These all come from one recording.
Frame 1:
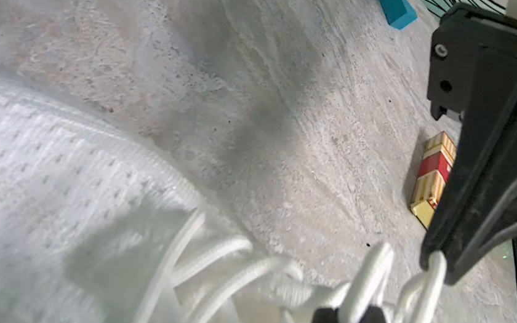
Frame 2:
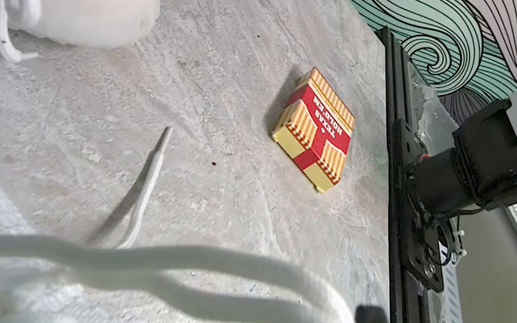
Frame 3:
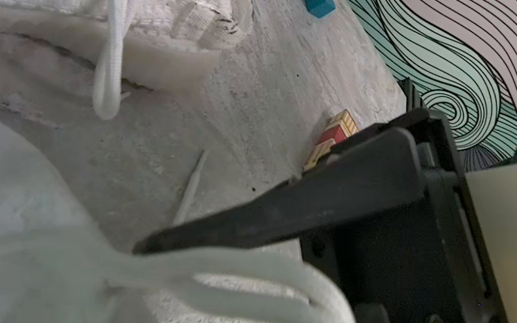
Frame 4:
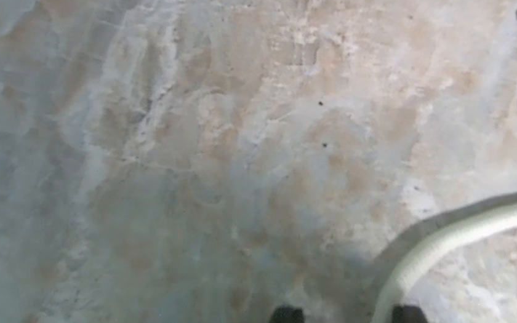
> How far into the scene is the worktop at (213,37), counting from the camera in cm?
About 11.3 cm.
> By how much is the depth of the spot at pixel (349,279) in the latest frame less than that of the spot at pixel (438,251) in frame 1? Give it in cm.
2.8 cm.
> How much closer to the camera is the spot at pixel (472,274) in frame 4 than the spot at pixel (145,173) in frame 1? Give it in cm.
5.4 cm.
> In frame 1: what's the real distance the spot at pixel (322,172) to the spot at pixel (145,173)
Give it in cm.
About 13.5 cm.
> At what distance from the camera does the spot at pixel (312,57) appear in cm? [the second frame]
About 43.5 cm.
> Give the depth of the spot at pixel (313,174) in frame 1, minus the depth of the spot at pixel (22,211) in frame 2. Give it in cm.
6.0 cm.
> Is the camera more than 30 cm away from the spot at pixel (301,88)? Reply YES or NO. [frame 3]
YES.
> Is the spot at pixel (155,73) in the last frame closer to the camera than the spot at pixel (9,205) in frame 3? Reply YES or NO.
YES.
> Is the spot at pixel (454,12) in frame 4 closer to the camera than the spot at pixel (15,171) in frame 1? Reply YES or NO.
YES.
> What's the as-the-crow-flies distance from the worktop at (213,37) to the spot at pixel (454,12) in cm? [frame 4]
About 6.6 cm.
